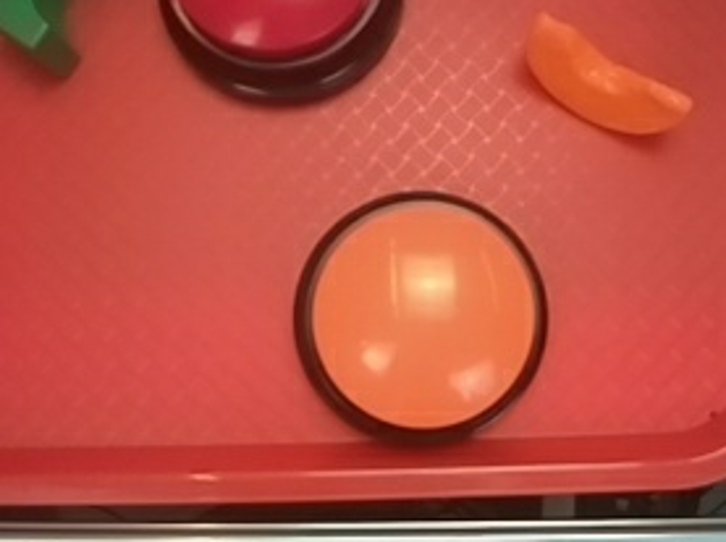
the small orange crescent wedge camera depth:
300 mm
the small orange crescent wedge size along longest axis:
60 mm
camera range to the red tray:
317 mm
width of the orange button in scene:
82 mm
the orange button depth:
280 mm
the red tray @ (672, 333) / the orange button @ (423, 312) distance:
99 mm
